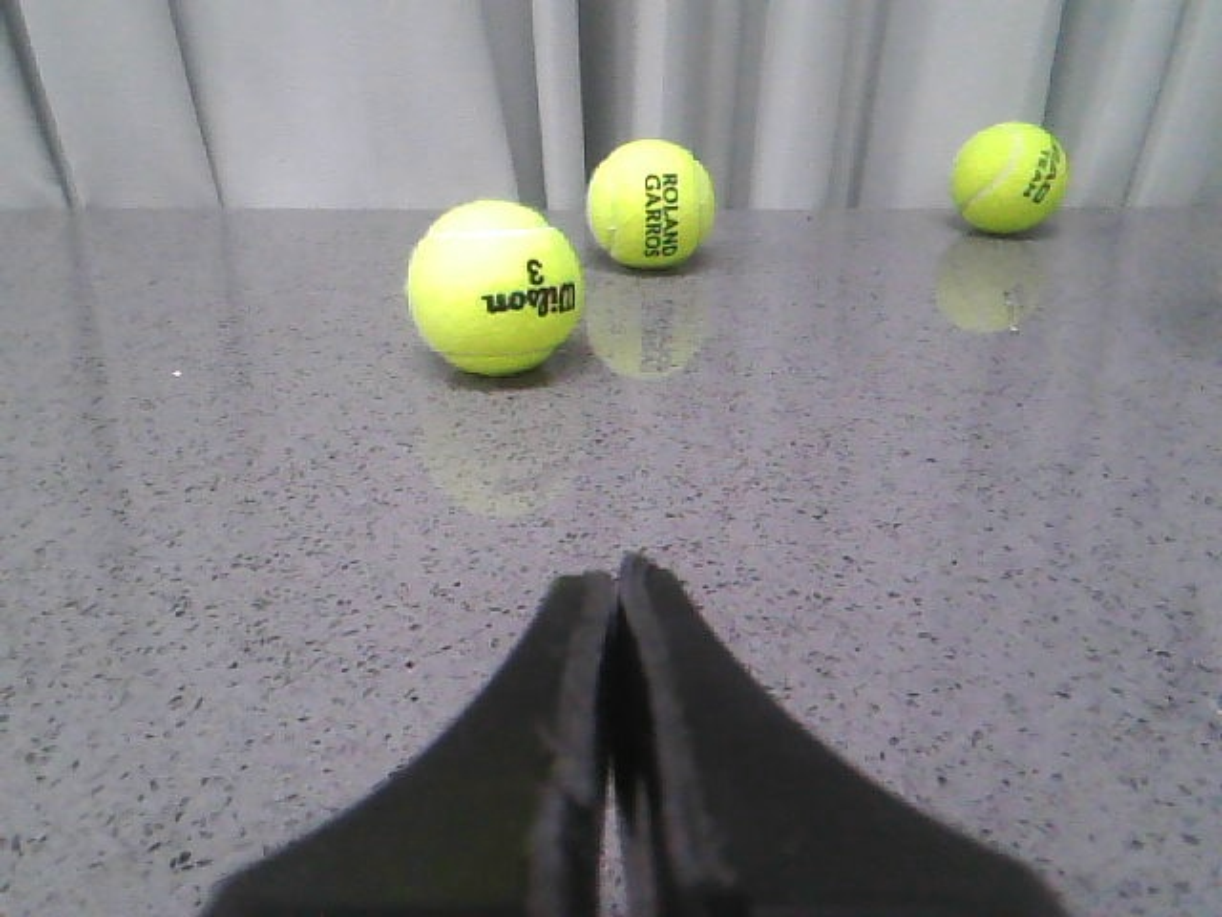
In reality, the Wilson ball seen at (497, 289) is 0.07 m wide.
